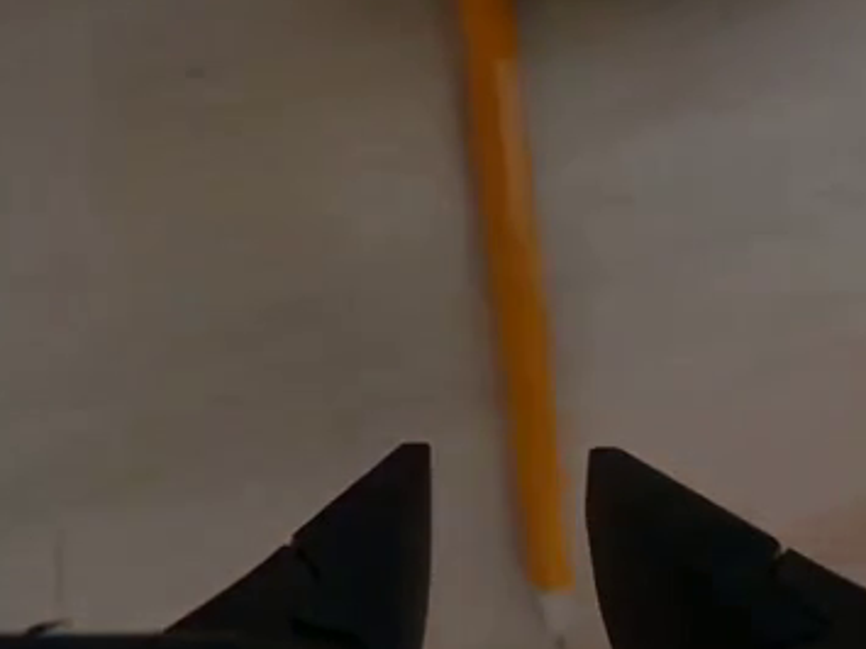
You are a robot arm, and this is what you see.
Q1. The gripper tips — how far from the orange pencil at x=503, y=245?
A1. 0.037 m

